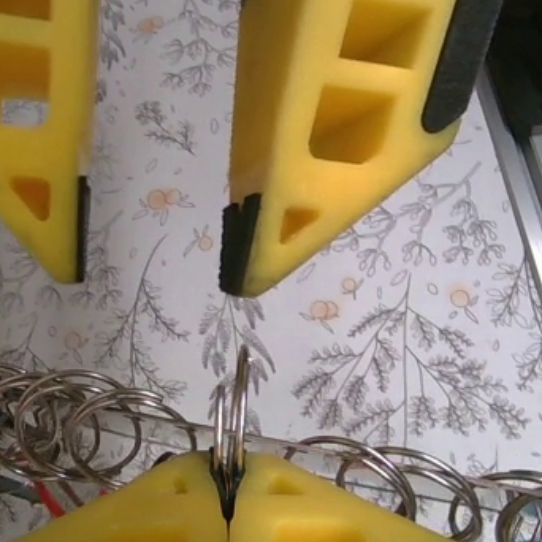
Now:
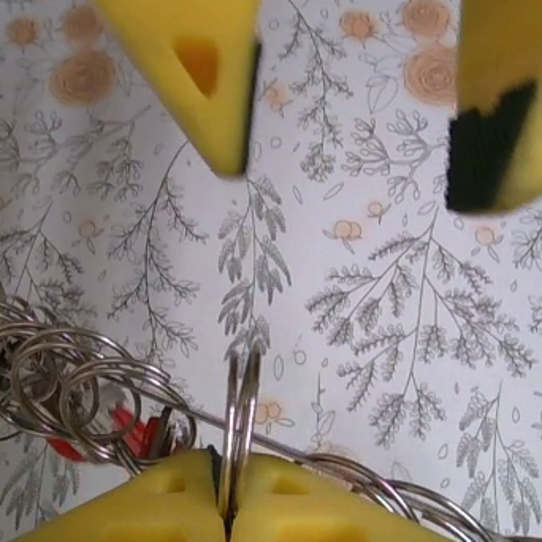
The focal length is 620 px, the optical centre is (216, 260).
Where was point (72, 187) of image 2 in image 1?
[54, 301]
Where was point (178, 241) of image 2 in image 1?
[161, 342]
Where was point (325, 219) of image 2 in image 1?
[301, 301]
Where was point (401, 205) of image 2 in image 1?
[374, 277]
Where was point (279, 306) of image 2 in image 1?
[266, 396]
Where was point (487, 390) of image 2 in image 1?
[484, 457]
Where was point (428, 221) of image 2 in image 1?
[402, 290]
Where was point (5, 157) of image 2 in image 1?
out of view
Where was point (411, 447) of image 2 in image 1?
hidden
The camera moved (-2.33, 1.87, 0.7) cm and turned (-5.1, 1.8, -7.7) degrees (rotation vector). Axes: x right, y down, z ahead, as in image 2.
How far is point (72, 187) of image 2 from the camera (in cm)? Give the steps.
In image 1: (54, 301)
Lens distortion: small
Corrected for the turn = (54, 301) rotated by (5.1, -1.8, 7.7) degrees = (33, 222)
Shift in x = 33 − 72 = -39 px
Pixels from centre = 33 − 216 = -183 px
Depth = (focal length × move right − pixels from centre × move ahead) ÷ shift = (620 × (-2.33) − (-183) × 0.7) ÷ (-39) = (-1444.6 − (-128.1)) ÷ (-39) = -1316.5 ÷ (-39) = 33.8 cm
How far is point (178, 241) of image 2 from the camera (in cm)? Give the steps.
In image 1: (161, 342)
Lens distortion: small
Corrected for the turn = (161, 342) rotated by (5.1, -1.8, 7.7) degrees = (135, 277)
Shift in x = 135 − 178 = -43 px
Pixels from centre = 135 − 216 = -81 px
Depth = (focal length × move right − pixels from centre × move ahead) ÷ shift = (620 × (-2.33) − (-81) × 0.7) ÷ (-43) = (-1444.6 − (-56.7)) ÷ (-43) = -1387.9 ÷ (-43) = 32.3 cm
